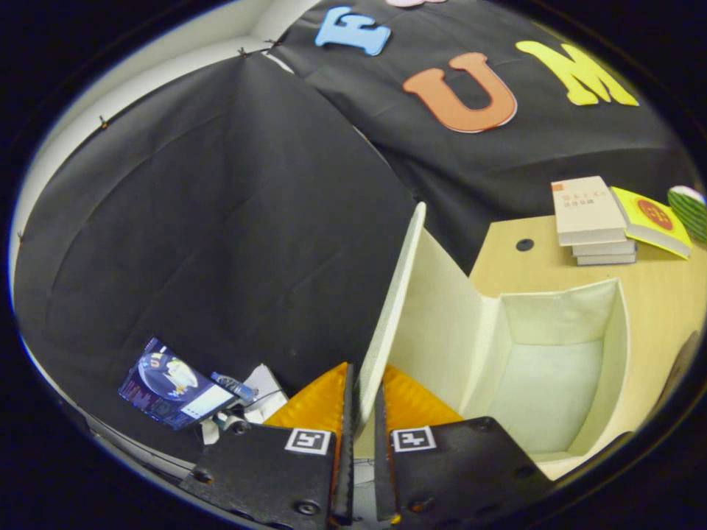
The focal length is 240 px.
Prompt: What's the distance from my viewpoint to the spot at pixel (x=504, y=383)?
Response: Roughly 12.4 inches.

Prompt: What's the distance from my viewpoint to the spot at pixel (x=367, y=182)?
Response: Roughly 33.4 inches.

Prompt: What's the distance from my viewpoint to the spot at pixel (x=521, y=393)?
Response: Roughly 10.9 inches.

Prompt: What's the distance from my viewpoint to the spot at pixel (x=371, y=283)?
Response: Roughly 36.3 inches.

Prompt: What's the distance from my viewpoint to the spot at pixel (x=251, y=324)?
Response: Roughly 32.3 inches.

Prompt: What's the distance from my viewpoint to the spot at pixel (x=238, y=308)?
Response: Roughly 31.4 inches.

